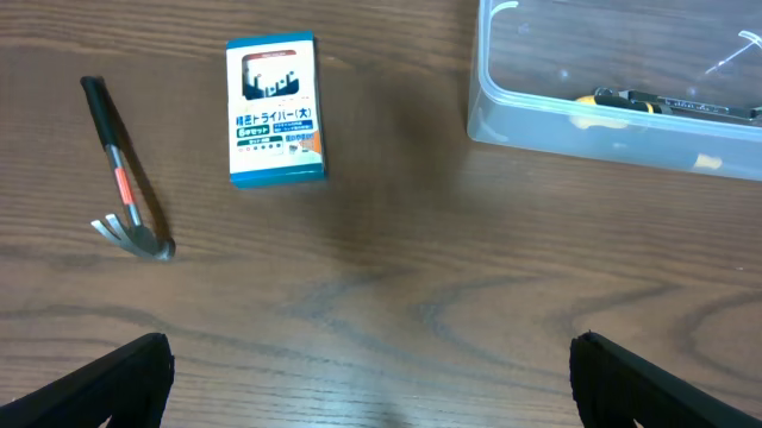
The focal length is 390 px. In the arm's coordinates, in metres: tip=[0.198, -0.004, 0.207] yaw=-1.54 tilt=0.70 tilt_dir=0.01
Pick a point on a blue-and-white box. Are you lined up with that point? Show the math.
Blue-and-white box: at (274, 101)
Where the gripper would land if lowered straight down: (377, 321)
Gap right in the picture ≈ -0.089 m
Gap up in the picture ≈ 0.179 m
Picture right, in the arm's axes = (cos(yaw), sin(yaw)) = (cos(-1.54), sin(-1.54)) = (0.031, -1.000)
Picture up, in the arm's axes = (-sin(yaw), cos(yaw)) = (1.000, 0.031)
Move = gap right × picture right + gap up × picture up = -0.089 × (0.031, -1.000) + 0.179 × (1.000, 0.031) = (0.176, 0.095) m
Goal = tip + move = (0.198, -0.004) + (0.176, 0.095) = (0.374, 0.091) m
Distance to move = √(0.176² + 0.095²) = 0.200 m
Lined up (within 0.02 m)? 0.200 ≥ 0.02, so no
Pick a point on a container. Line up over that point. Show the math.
Container: at (560, 48)
Where the gripper would land if lowered straight down: (377, 321)
Gap right in the picture ≈ 0.171 m
Gap up in the picture ≈ 0.251 m
Picture right, in the arm's axes = (cos(yaw), sin(yaw)) = (cos(-1.54), sin(-1.54)) = (0.031, -1.000)
Picture up, in the arm's axes = (-sin(yaw), cos(yaw)) = (1.000, 0.031)
Move = gap right × picture right + gap up × picture up = 0.171 × (0.031, -1.000) + 0.251 × (1.000, 0.031) = (0.256, -0.163) m
Goal = tip + move = (0.198, -0.004) + (0.256, -0.163) = (0.454, -0.167) m
Distance to move = √(0.256² + (-0.163)²) = 0.303 m
Lined up to begin with (within 0.02 m)? 0.303 ≥ 0.02, so no
